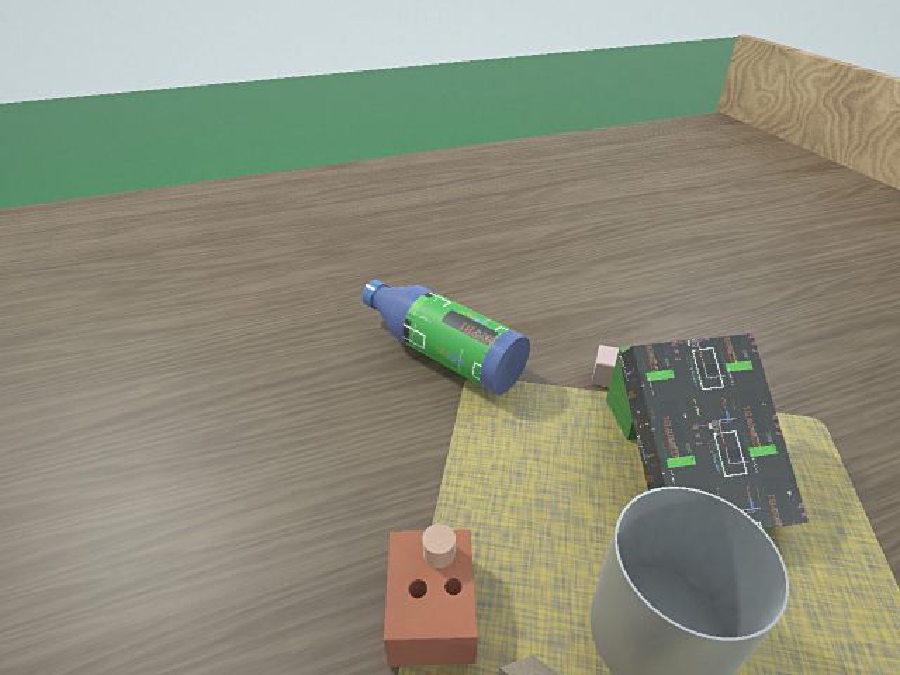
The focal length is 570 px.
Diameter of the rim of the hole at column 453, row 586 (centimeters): 1.1
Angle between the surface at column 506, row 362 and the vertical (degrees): 2
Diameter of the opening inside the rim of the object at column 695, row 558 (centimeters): 8.9
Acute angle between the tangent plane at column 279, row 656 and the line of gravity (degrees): 90
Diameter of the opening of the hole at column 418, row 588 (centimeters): 1.2
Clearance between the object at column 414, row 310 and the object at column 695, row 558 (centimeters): 18.2
